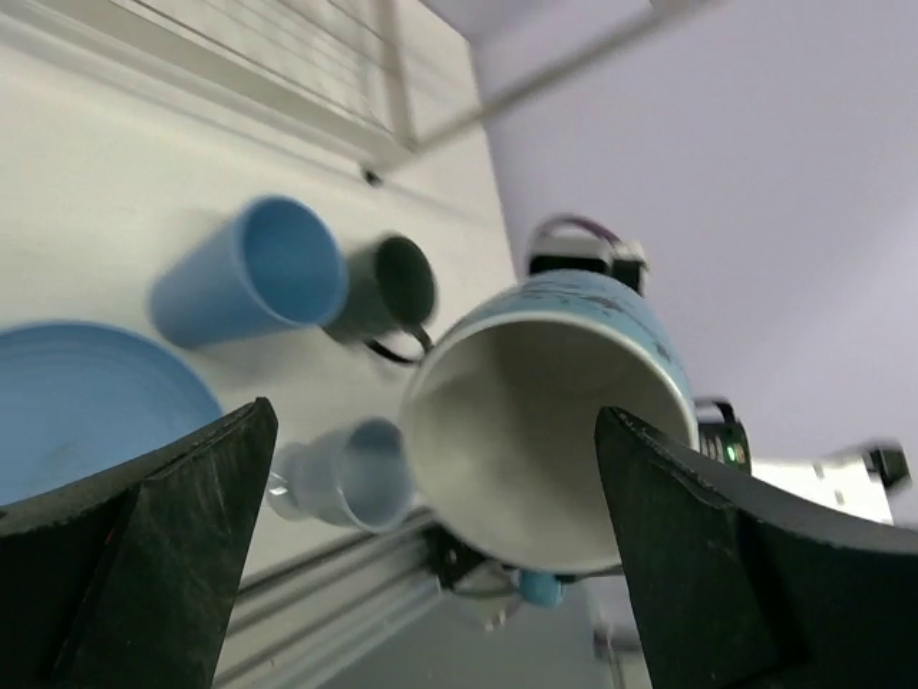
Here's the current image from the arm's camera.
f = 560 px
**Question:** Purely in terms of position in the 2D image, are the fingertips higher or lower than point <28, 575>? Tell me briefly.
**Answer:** The fingertips are higher in the 2D image.

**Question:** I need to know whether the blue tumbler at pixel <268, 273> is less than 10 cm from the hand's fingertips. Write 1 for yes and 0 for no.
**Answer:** 0

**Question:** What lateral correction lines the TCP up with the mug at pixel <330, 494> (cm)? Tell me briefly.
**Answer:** I'd say 8.6 cm left.

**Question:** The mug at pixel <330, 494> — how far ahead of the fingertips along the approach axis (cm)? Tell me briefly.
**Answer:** 9.3 cm along the approach axis.

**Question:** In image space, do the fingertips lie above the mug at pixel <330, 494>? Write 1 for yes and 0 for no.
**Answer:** 1.

